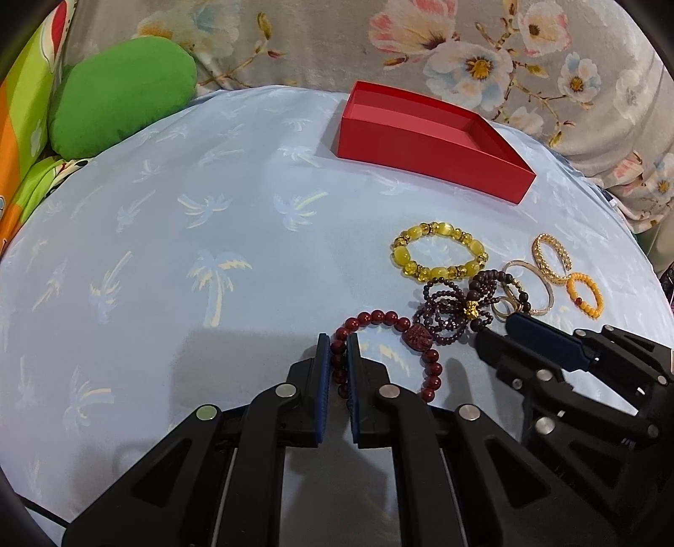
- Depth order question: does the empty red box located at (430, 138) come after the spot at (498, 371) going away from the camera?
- yes
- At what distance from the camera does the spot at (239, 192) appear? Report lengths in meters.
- I'd say 0.200 m.
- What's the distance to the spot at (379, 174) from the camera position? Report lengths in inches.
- Estimated at 9.5 in.
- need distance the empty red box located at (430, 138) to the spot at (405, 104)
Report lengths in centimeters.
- Best guess: 24.0 cm.
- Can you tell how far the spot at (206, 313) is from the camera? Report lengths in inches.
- That's 5.2 in.
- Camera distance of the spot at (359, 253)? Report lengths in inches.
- It's about 6.8 in away.
